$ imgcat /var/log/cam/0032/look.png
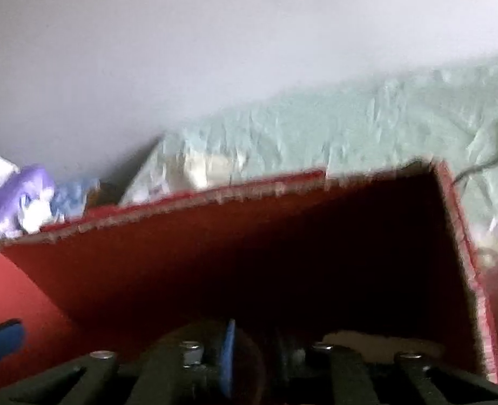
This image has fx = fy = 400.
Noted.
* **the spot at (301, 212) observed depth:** 186 mm
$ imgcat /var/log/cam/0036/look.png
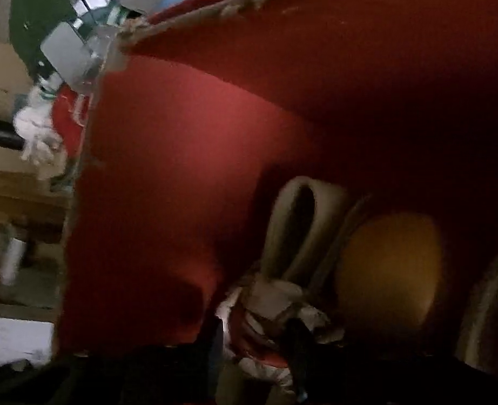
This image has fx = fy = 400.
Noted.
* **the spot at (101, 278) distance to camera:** 150 mm
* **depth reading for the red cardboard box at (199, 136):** 167 mm
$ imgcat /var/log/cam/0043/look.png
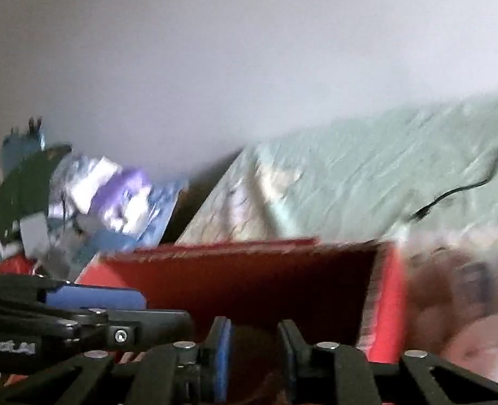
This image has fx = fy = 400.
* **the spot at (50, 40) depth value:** 819 mm
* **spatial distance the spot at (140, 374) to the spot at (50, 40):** 966 mm
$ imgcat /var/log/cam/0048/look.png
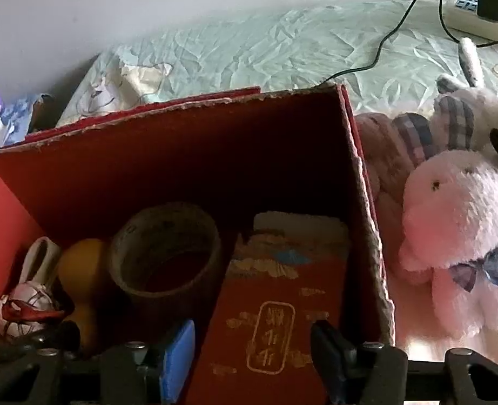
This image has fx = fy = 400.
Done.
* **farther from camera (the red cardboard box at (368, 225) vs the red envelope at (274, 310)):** The red envelope
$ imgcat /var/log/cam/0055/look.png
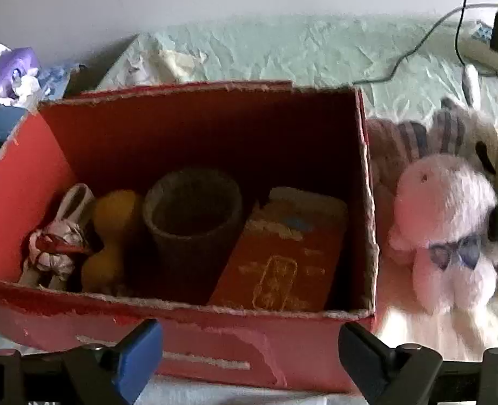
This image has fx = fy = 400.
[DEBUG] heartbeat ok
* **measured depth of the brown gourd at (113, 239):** 340 mm
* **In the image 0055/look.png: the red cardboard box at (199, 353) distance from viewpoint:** 230 mm
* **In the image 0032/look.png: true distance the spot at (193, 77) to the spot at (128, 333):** 400 mm
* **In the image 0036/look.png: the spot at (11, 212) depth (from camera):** 2162 mm
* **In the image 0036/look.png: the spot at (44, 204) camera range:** 2279 mm
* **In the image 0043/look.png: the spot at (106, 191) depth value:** 803 mm
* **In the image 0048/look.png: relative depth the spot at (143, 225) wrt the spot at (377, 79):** -153 mm
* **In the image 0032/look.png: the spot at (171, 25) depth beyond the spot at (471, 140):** 165 mm
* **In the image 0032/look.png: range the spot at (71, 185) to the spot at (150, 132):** 165 mm
